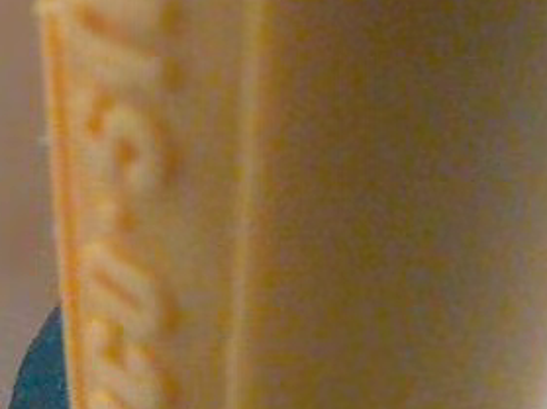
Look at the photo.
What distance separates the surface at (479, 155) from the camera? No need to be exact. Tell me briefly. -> Close to 5 cm.
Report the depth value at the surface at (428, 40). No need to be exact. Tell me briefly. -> Approximately 5 cm.
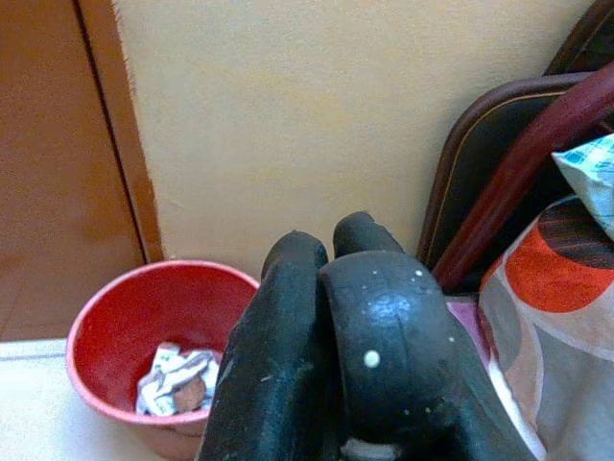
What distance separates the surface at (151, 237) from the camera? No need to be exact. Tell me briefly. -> Close to 65 cm.
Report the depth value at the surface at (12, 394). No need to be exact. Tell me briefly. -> Approximately 74 cm.
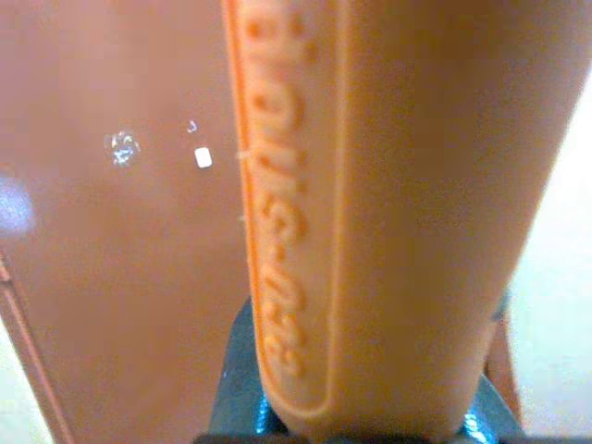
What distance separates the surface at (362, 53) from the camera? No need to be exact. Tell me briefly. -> Close to 4 cm.
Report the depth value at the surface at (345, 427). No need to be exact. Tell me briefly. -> Approximately 6 cm.
